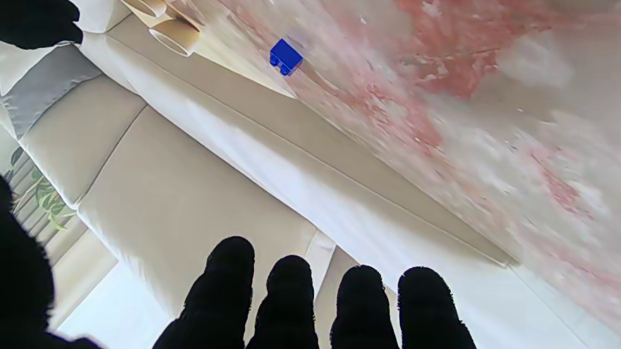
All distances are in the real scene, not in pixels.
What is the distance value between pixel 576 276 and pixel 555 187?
0.164 meters

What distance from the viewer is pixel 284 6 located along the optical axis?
315 mm

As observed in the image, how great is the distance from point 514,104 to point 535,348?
34.2cm

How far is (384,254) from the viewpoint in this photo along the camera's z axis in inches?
19.46

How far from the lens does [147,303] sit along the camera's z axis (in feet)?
1.739

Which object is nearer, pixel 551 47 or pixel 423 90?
pixel 551 47

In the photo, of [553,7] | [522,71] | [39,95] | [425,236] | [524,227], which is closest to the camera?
[553,7]

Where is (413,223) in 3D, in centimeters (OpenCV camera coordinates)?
(12.4, 5.9, 50.0)

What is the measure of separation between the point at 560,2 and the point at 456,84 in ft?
0.320

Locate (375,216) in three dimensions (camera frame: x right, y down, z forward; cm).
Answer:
(7.9, 5.3, 50.7)

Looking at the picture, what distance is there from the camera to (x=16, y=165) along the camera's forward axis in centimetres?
62.2

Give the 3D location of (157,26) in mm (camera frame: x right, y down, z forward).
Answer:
(-273, -264, 646)

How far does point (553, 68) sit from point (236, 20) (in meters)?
0.340

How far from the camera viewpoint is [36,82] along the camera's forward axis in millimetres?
674

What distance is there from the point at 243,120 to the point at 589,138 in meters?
0.434

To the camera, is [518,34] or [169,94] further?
[169,94]

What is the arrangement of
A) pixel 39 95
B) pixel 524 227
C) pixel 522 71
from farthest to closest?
pixel 39 95 → pixel 524 227 → pixel 522 71

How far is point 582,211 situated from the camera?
278 millimetres

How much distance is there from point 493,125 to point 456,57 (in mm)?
60

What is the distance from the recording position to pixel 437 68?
0.248 meters

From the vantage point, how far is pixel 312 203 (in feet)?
1.706

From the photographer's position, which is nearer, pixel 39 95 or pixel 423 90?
pixel 423 90

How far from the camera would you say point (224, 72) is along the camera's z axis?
59.6 cm
